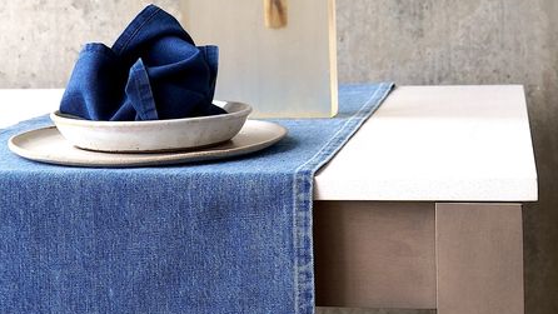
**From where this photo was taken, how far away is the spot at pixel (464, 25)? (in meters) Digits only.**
2.546

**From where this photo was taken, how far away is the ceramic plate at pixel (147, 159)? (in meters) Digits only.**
1.784

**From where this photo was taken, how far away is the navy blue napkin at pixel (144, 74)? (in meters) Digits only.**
1.820

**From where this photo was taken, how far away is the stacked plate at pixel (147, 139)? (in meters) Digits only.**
1.809

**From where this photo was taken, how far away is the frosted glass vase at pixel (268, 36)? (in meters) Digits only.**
2.132

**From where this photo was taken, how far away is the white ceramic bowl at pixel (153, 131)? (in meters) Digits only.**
1.806

